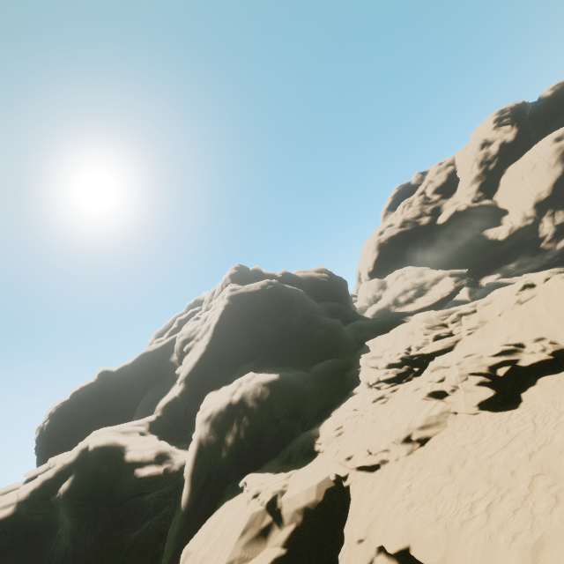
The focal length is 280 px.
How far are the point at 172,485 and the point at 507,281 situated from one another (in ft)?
285

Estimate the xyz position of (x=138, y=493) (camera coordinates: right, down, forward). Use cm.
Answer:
(-1149, 1700, 2262)

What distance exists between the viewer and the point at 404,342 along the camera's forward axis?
21.3m

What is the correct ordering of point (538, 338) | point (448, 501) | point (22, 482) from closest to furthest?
point (448, 501), point (538, 338), point (22, 482)

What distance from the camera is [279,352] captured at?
37.4 metres

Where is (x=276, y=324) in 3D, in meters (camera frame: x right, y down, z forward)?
(-0.83, 6.18, 40.78)

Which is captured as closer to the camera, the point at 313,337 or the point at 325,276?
the point at 313,337

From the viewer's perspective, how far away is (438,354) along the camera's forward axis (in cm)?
1809

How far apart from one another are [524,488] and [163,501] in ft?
90.6

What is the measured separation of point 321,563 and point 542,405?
473 inches

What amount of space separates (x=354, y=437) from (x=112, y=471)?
66.8 ft

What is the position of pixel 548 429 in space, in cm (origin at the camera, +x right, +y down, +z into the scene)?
(756, 418, 799)

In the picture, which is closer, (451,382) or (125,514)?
(451,382)

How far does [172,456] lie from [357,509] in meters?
20.5

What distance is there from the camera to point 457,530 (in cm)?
661

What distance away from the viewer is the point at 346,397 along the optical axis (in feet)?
87.6

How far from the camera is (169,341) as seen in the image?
49.7 m

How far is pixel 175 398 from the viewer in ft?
113

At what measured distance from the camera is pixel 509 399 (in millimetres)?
11961

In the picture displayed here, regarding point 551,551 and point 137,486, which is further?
point 137,486

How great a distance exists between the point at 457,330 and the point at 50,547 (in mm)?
36088

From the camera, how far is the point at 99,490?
21.9m

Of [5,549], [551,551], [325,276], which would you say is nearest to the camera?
[551,551]
